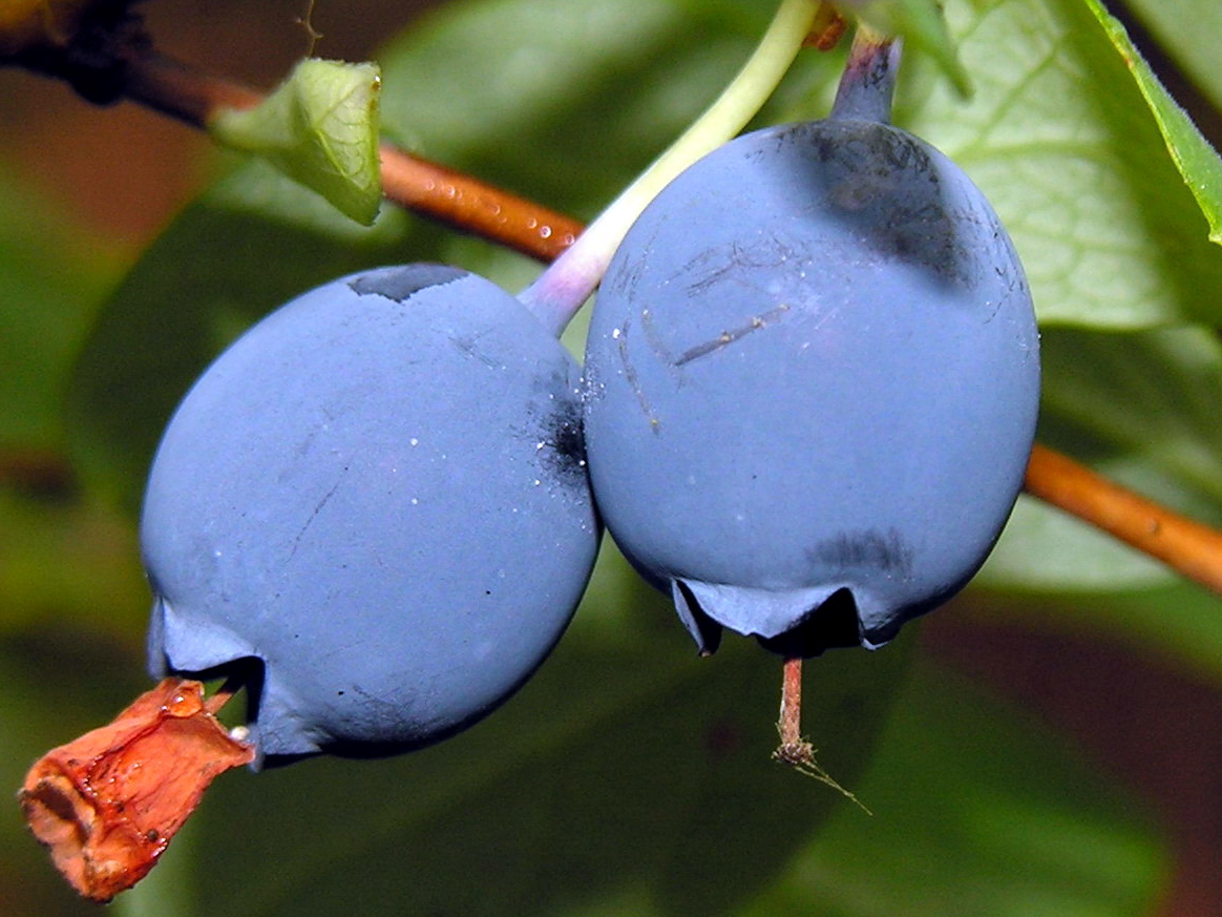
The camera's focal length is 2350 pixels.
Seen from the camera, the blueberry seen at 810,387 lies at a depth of 0.04m.
